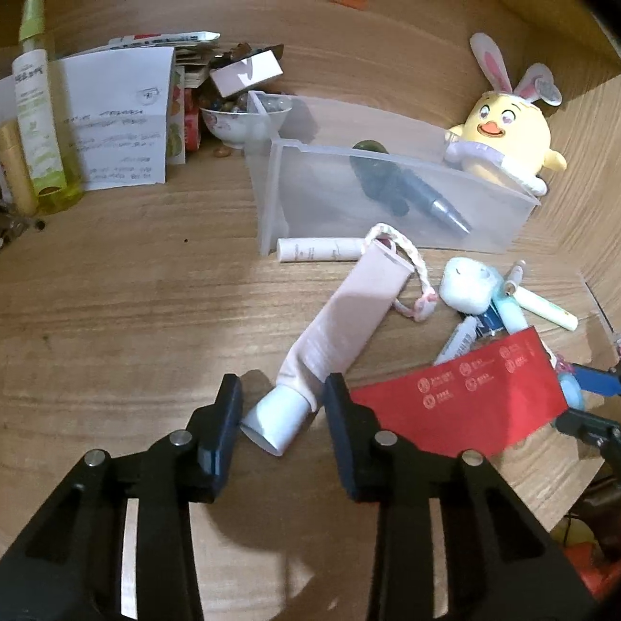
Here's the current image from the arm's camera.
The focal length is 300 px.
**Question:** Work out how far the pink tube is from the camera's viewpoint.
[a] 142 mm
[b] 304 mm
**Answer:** [a] 142 mm

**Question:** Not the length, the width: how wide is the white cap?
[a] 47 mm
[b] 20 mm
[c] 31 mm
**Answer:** [b] 20 mm

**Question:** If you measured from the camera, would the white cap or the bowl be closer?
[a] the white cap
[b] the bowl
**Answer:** [a] the white cap

